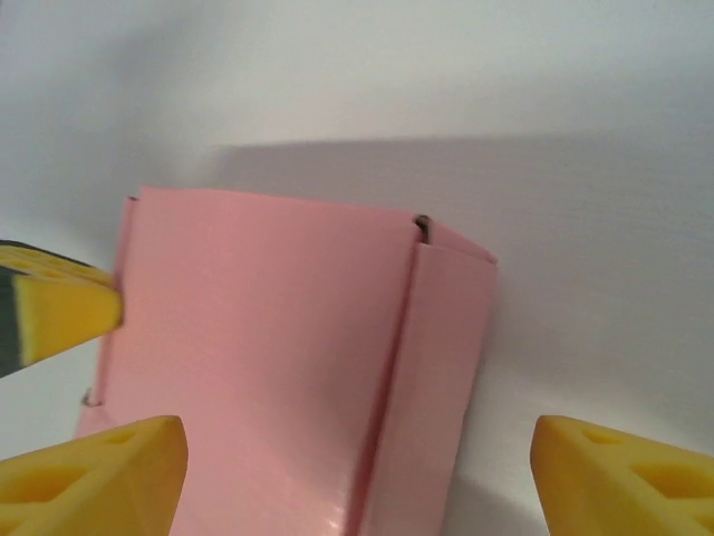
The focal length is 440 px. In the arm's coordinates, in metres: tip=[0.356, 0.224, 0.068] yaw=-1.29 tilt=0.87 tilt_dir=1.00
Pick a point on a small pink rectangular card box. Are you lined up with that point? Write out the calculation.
Small pink rectangular card box: at (308, 332)
Where the gripper would land, going straight down: (366, 432)
Error right in the image ≈ -0.016 m
Error up in the image ≈ 0.022 m
Image right, in the arm's axes = (cos(yaw), sin(yaw)) = (cos(-1.29), sin(-1.29)) = (0.277, -0.961)
Image up, in the arm's axes = (-sin(yaw), cos(yaw)) = (0.961, 0.277)
Move = error right * image right + error up * image up = -0.016 * (0.277, -0.961) + 0.022 * (0.961, 0.277) = (0.017, 0.021) m
Target = tip + move = (0.356, 0.224) + (0.017, 0.021) = (0.373, 0.245) m
Distance to move = sqrt(0.017^2 + 0.021^2) = 0.027 m
Lined up (within 0.02 m)? 0.027 >= 0.02, so no
